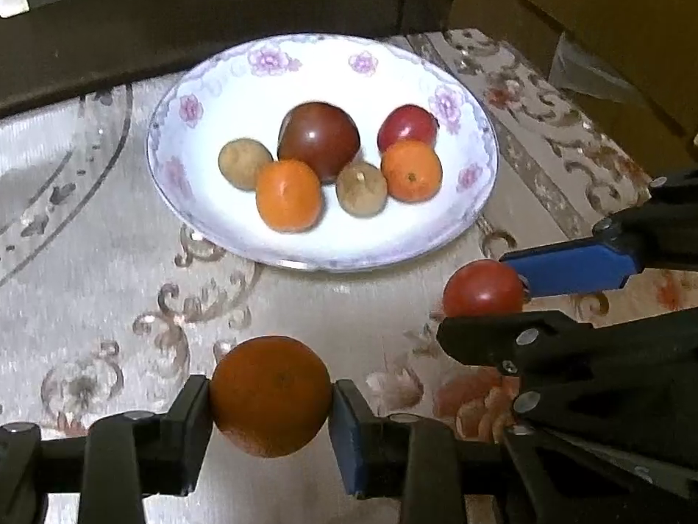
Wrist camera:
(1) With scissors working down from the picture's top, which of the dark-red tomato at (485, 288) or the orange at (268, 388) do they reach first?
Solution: the dark-red tomato
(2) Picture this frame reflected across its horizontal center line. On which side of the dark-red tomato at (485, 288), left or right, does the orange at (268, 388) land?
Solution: left
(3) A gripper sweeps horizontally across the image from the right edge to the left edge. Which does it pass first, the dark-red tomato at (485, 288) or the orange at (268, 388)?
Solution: the dark-red tomato
